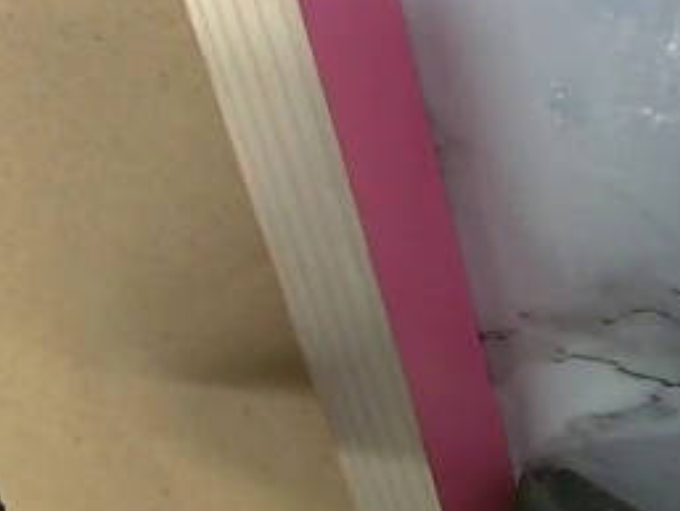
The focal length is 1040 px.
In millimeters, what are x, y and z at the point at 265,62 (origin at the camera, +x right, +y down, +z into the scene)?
(-8, -21, 117)

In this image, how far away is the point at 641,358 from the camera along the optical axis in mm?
128

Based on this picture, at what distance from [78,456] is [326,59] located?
11.0 cm

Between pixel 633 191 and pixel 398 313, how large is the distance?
0.030 meters

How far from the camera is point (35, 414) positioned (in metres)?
0.194

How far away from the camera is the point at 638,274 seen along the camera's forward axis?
0.122 metres

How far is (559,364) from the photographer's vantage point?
13.4 centimetres

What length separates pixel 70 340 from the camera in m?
0.176

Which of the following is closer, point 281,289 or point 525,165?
point 525,165

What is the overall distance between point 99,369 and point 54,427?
0.081 feet

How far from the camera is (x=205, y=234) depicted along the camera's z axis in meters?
0.147

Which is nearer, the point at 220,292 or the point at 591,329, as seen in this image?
the point at 591,329

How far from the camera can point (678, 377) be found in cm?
12.6

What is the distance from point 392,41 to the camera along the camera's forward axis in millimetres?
120

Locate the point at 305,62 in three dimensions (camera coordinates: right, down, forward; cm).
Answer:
(-0.4, -2.0, 11.4)

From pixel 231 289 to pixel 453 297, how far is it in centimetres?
3.4

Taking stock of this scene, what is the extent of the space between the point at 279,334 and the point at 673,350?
54 millimetres

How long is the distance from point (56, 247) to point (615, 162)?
90 mm

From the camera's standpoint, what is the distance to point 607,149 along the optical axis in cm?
11.6

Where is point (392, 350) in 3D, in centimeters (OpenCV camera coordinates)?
(0.6, 1.2, 12.6)
